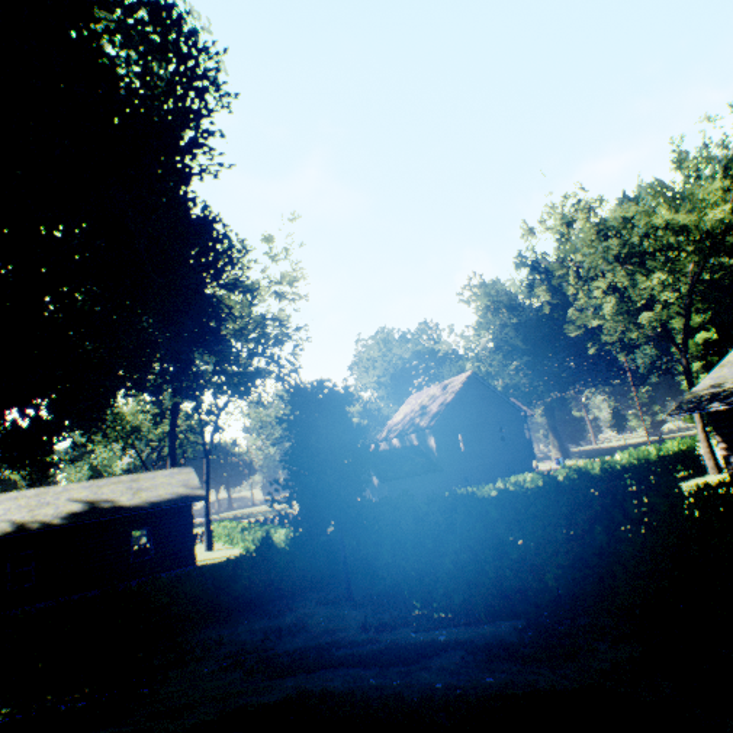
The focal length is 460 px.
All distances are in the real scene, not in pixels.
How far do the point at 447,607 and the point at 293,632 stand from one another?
4.83 metres

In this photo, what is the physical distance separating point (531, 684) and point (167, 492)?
1035 inches

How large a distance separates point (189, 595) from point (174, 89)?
1819cm

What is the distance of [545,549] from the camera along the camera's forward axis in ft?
31.1

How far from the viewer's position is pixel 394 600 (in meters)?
15.9

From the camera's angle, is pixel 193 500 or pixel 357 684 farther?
pixel 193 500

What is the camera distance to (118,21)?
1613cm

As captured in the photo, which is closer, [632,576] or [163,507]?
[632,576]

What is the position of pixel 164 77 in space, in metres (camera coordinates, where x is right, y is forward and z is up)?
(-6.83, 16.03, 9.85)

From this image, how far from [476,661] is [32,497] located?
29282 mm

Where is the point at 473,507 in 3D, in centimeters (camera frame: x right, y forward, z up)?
(295, 1261, -383)

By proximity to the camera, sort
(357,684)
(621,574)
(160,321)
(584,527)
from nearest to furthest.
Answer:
(357,684)
(621,574)
(584,527)
(160,321)

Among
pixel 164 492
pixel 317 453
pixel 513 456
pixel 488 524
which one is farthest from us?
pixel 513 456

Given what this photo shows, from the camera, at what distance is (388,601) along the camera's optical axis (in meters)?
16.1

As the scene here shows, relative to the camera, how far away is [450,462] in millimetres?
38568

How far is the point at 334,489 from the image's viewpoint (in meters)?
16.2

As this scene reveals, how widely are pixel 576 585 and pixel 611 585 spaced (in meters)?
0.77

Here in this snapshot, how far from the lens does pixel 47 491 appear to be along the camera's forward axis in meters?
28.1

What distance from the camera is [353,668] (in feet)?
21.4

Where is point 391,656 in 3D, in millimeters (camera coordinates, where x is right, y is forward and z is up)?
(358, 6541, -4016)

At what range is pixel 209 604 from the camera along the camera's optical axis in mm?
18113

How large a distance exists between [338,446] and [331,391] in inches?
84.0

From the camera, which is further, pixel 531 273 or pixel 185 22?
pixel 531 273
